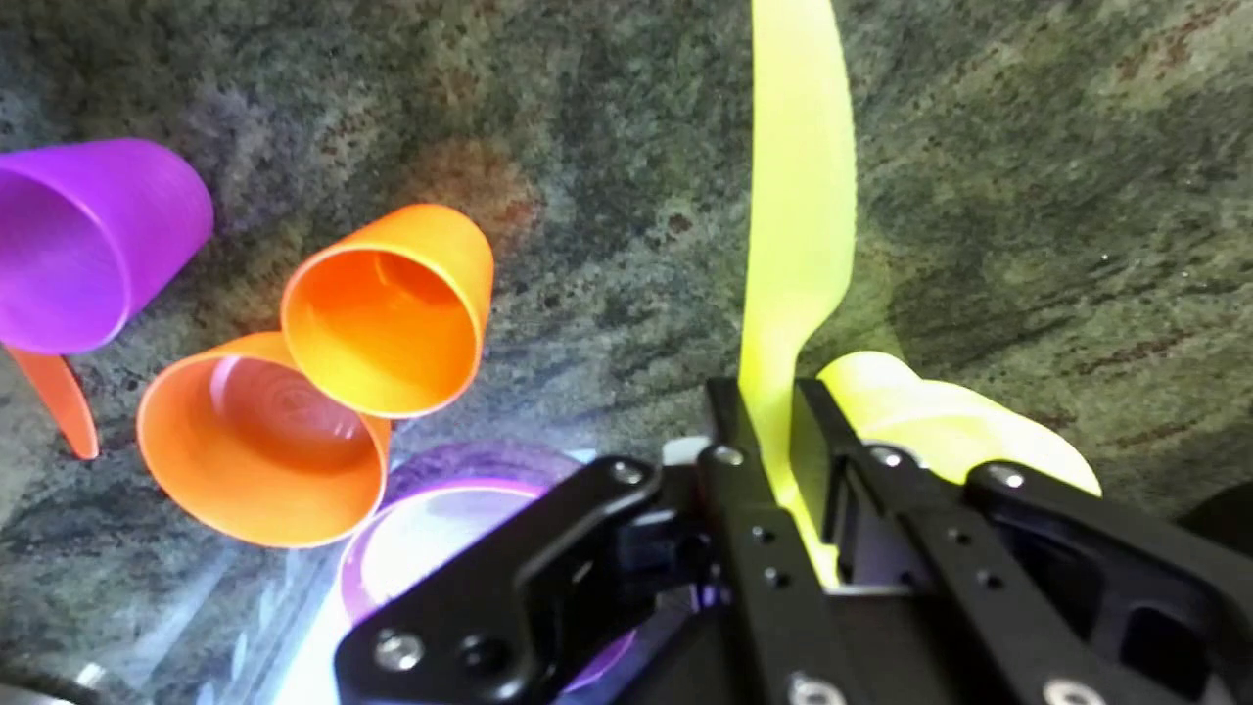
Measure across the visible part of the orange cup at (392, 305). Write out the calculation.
Real span ≈ 7.7 cm
Edge pixels: (356, 232), (443, 405)
Span in pixels = √((443 - 356)² + (405 - 232)²) = 194 px
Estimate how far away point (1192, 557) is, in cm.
9.9
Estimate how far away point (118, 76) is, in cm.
31.4
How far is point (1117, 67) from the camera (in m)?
0.307
